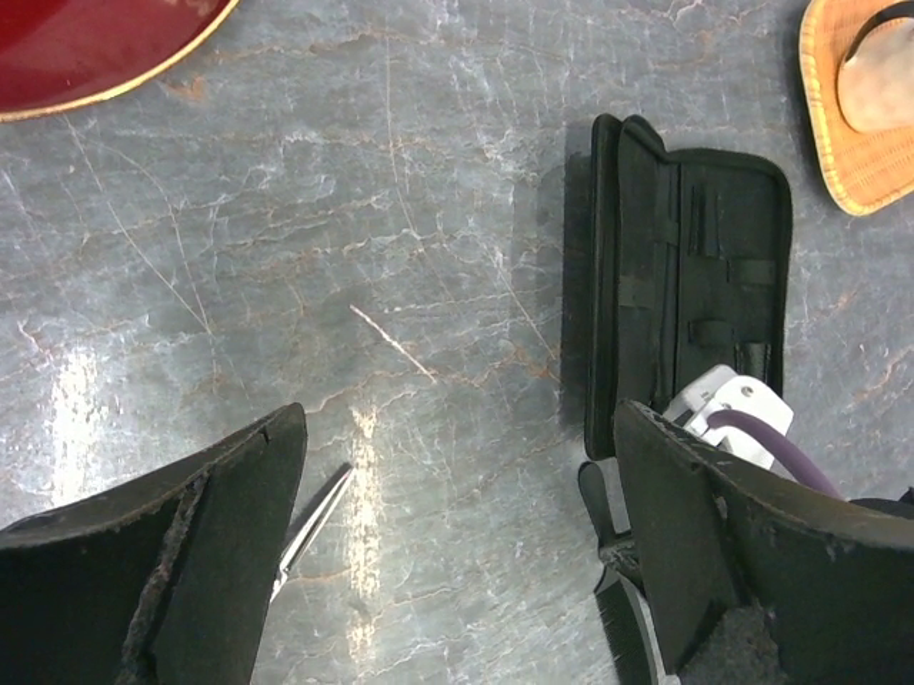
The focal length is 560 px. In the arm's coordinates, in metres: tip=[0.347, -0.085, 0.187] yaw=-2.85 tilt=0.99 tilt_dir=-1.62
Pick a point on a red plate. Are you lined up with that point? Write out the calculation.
Red plate: at (72, 53)
Spot straight below the gripper: (317, 386)
Offset right in the picture: about -0.111 m
Offset up in the picture: about 0.150 m
Picture right, in the arm's axes = (cos(yaw), sin(yaw)) = (cos(-2.85), sin(-2.85)) = (-0.958, -0.287)
Picture up, in the arm's axes = (-sin(yaw), cos(yaw)) = (0.287, -0.958)
Move = offset right * picture right + offset up * picture up = -0.111 * (-0.958, -0.287) + 0.150 * (0.287, -0.958) = (0.149, -0.112) m
New position = tip + move = (0.347, -0.085) + (0.149, -0.112) = (0.496, -0.197) m
Distance to move = sqrt(0.149^2 + (-0.112)^2) = 0.186 m
Lined up (within 0.02 m)? 0.186 >= 0.02, so no
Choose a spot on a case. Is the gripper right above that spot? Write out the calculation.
Case: at (693, 224)
Spot straight below the gripper: (317, 386)
Offset right in the picture: about 0.277 m
Offset up in the picture: about 0.114 m
Picture right, in the arm's axes = (cos(yaw), sin(yaw)) = (cos(-2.85), sin(-2.85)) = (-0.958, -0.287)
Picture up, in the arm's axes = (-sin(yaw), cos(yaw)) = (0.287, -0.958)
Move = offset right * picture right + offset up * picture up = 0.277 * (-0.958, -0.287) + 0.114 * (0.287, -0.958) = (-0.233, -0.189) m
New position = tip + move = (0.347, -0.085) + (-0.233, -0.189) = (0.114, -0.274) m
Distance to move = sqrt((-0.233)^2 + (-0.189)^2) = 0.300 m
Lined up (within 0.02 m)? 0.300 >= 0.02, so no
